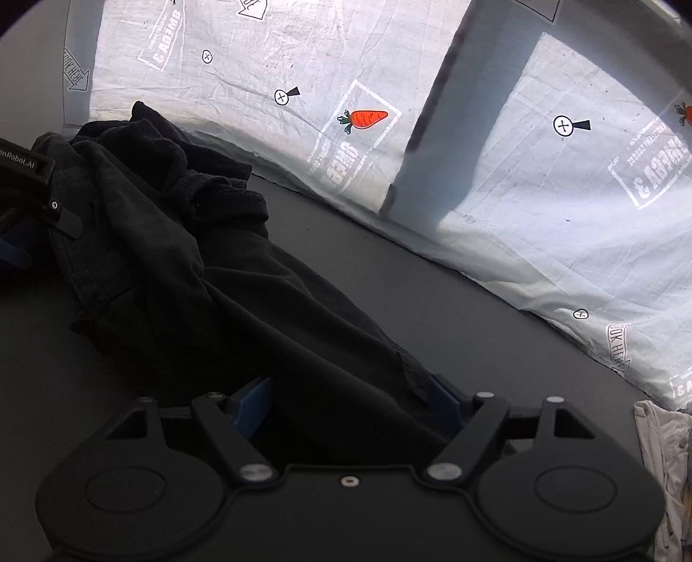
Question: Can you tell if the surface at (x=513, y=55) is closer to the camera than the surface at (x=139, y=504)? Return JSON.
Answer: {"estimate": false}

Question: Please tell me the depth of the surface at (x=478, y=519) as seen from the camera. [centimeters] Return JSON.
Answer: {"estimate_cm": 4.3}

Question: The surface at (x=236, y=233) vs the surface at (x=523, y=359), which is nearer the lens? Return JSON.
Answer: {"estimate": "surface at (x=236, y=233)"}

Question: Kindly provide the distance between the surface at (x=139, y=504) and the surface at (x=478, y=519). [centimeters] Return JSON.
Answer: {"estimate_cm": 6.0}

Question: Judge whether the surface at (x=462, y=133) lies more than 20 cm away from the camera. Return JSON.
Answer: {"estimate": true}

Question: Need depth of the surface at (x=373, y=166) from the camera. [centimeters] Return JSON.
Answer: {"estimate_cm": 42.6}

Question: How far apart are the surface at (x=462, y=133) and the surface at (x=523, y=359) in real space, point to point? [centimeters] Return JSON.
Answer: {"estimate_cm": 29.9}

